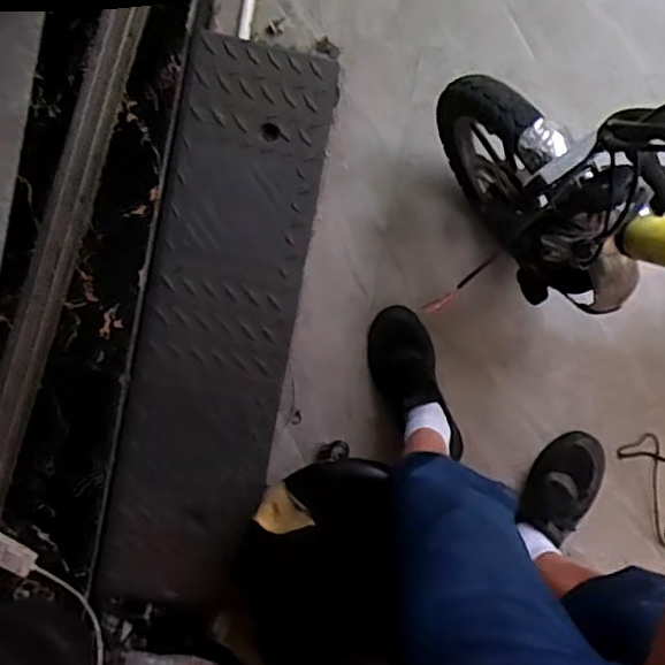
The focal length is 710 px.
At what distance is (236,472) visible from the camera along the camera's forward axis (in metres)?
1.27

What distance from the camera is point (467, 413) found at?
1229mm

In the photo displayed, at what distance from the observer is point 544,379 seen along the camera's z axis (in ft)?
3.96

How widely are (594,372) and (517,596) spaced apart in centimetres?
69.4

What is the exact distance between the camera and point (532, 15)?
1.21 m

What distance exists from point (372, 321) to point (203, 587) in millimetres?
564

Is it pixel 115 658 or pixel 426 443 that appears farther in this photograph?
pixel 115 658

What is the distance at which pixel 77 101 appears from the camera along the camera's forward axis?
1247 millimetres

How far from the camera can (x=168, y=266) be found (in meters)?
1.23

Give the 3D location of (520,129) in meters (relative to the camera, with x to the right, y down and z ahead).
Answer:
(0.229, -0.247, 0.867)

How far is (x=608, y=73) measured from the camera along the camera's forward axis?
119.3 centimetres

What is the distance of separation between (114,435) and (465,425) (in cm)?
60.7

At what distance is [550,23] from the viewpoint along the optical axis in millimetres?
1201

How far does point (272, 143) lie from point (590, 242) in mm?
635

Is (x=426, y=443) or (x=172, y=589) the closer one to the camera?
(x=426, y=443)

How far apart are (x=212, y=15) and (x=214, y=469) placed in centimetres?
81.6

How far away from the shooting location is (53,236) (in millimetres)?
1247

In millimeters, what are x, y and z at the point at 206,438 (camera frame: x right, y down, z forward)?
(-222, 188, 1256)

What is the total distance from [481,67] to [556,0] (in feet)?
0.53

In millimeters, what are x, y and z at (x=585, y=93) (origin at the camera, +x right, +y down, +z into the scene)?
(426, -403, 1201)

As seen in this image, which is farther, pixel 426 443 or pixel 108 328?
pixel 108 328
